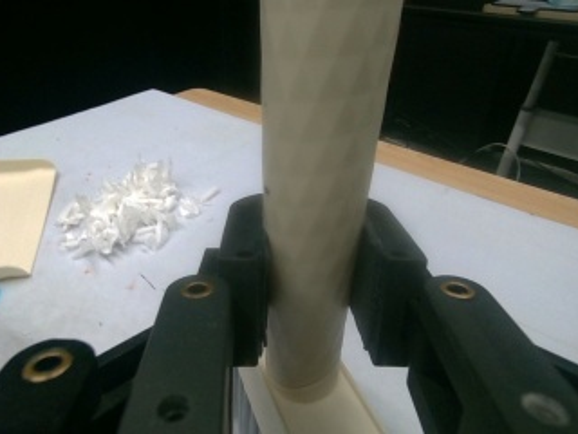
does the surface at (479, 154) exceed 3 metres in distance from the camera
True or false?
False.
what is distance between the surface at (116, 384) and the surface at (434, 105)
2.0 metres.
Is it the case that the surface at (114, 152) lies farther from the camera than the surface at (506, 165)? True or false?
False.
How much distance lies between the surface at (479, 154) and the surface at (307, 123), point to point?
1.9 metres.
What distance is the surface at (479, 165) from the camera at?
1.7 metres.
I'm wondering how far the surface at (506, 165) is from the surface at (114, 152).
1.5 metres.
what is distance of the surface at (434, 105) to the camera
1.8 metres.
